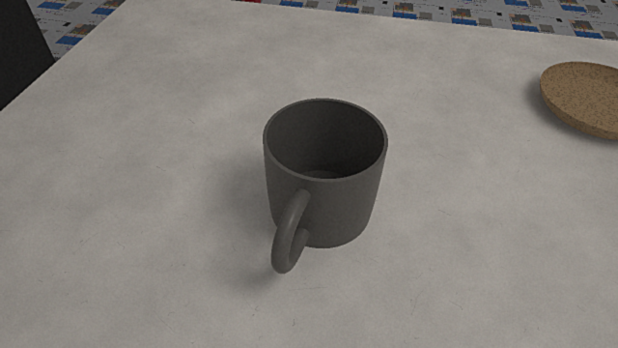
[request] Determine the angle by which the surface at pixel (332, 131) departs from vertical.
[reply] 1 deg
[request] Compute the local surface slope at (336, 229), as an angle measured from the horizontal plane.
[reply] 88 deg
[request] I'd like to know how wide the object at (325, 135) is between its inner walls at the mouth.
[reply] 2.8 inches
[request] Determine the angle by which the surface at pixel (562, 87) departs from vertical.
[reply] 90 deg
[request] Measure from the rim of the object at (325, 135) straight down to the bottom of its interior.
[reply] 2.6 inches
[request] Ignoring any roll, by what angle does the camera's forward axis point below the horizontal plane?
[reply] 47 deg
